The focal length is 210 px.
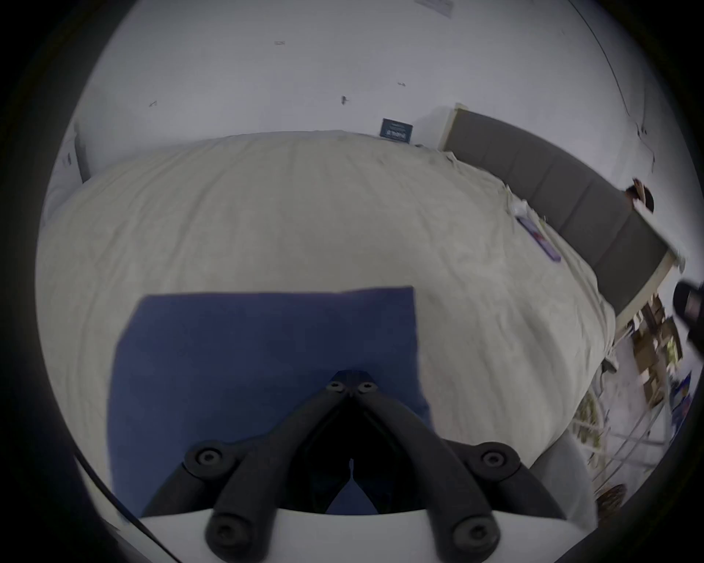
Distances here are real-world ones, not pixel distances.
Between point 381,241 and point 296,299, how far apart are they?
0.137m

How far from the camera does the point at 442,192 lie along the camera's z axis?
0.434m

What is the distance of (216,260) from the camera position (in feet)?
0.615

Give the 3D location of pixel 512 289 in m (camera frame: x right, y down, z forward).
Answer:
(0.238, 0.011, 0.251)

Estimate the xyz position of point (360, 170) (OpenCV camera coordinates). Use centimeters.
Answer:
(1.7, -24.7, 41.7)

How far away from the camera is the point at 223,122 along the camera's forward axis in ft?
2.170

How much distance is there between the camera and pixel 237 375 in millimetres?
121

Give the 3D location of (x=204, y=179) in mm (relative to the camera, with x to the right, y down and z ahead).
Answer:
(-287, -199, 302)

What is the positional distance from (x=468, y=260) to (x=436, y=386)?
0.197m

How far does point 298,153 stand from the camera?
0.455 meters

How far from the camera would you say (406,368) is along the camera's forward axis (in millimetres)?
148

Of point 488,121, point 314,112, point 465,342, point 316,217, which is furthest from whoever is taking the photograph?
point 314,112

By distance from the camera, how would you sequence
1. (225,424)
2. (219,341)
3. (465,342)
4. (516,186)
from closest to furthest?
1. (225,424)
2. (219,341)
3. (465,342)
4. (516,186)

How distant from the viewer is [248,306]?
157mm

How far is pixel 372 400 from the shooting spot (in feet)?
0.259

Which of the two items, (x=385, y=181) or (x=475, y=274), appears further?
(x=385, y=181)

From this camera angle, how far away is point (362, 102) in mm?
763

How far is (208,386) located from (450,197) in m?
0.524

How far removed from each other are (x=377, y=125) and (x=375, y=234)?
3.166ft

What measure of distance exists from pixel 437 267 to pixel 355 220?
0.410 feet

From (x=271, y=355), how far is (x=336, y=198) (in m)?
0.254

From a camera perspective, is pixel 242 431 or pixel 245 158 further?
pixel 245 158

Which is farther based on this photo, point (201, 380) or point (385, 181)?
point (385, 181)
